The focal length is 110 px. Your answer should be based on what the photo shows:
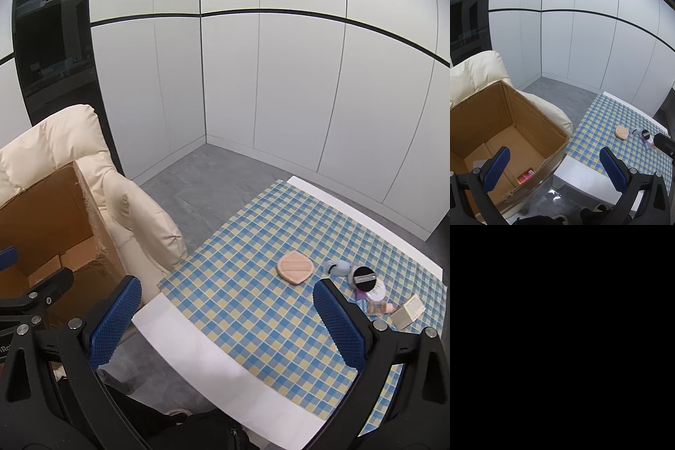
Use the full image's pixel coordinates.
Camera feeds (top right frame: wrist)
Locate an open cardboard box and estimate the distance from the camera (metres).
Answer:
(473,121), 0.255 metres

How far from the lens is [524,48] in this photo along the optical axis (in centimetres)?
101.1

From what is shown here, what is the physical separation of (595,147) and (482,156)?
42.2 cm

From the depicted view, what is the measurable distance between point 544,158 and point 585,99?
1040 millimetres

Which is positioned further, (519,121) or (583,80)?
(583,80)

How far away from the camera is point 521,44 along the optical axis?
938 millimetres

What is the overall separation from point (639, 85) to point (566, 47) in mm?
997

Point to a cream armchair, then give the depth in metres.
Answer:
(466, 76), 0.312 metres

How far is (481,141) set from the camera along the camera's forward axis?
1.034ft

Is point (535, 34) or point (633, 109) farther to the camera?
point (535, 34)

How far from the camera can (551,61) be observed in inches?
53.34

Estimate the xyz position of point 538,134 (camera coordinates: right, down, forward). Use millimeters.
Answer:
(-68, 61, 294)

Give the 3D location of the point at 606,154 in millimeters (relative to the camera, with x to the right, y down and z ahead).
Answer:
(43, 40, 92)

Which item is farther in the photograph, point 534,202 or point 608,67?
point 608,67

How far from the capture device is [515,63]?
1.00 m

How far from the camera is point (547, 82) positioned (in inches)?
58.12

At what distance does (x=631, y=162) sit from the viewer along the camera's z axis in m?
0.31

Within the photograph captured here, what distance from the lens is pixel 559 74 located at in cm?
143.9

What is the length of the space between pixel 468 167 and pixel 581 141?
44.9 cm

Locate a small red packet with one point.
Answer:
(526, 176)
